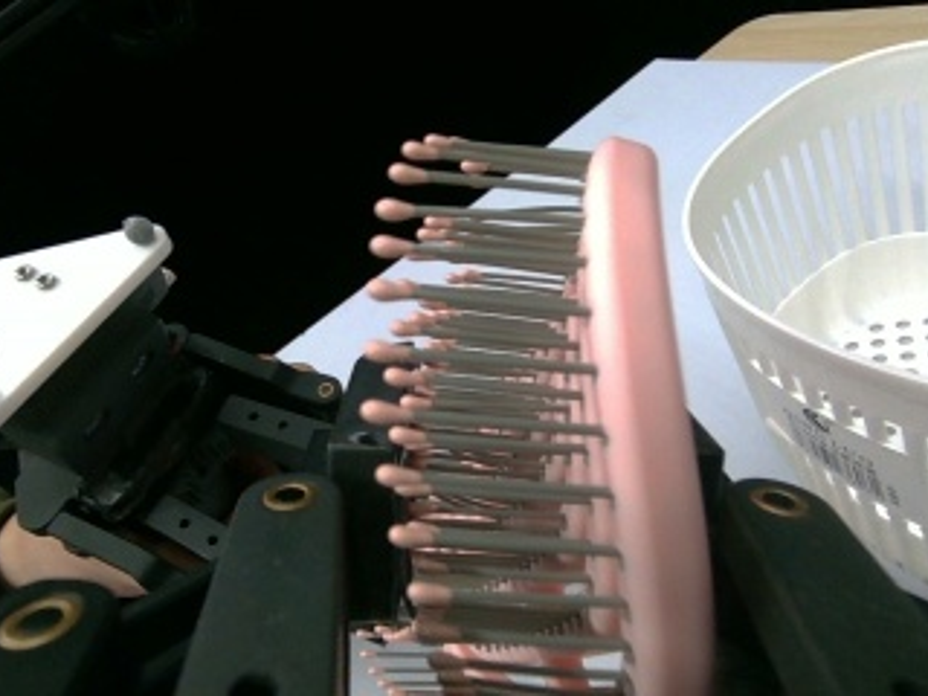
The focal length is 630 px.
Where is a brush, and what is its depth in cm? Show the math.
Location: (526, 384)
Opposite edges: (363, 412), (688, 416)
Span in pixels = √((688 - 363)² + (416 - 412)²) = 325 px
Real span ≈ 3.9 cm
Distance = focal length × real span / span in pixels = 630 × 3.9 / 325 = 7.6 cm
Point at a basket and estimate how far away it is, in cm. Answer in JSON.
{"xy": [868, 210], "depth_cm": 22.6}
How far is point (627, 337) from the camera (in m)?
0.066
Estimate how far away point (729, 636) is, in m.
0.067
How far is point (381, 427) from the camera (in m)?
0.083
